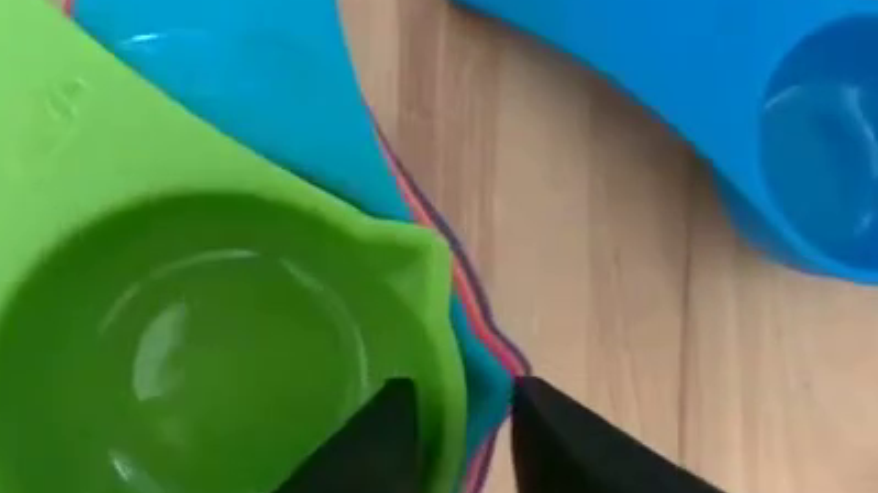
If the image were wrongly displayed as its mirror image, which way would one look from the single light blue cup at (857, 137) to find the stacked rims at (458, 375), right or left?
right
If a banner gradually covered the image from the top down, which of the single light blue cup at (857, 137) or the green cup at (168, 355) would be hidden first?
the single light blue cup
If the arm slides the single light blue cup at (857, 137) to the left in the image, does that move it toward or away from the green cup at (168, 355)?
toward
If the wrist camera rolled 180 degrees about its lens axis, on which side of the green cup at (168, 355) would the stacked rims at (458, 375) appear, right or left?
left
Is it false that the single light blue cup at (857, 137) is closer to the camera than the green cup at (168, 355)?
yes
Of the statements the single light blue cup at (857, 137) is nearer or the green cup at (168, 355) is nearer, regarding closeness to the lens, which one is an error?
the single light blue cup is nearer
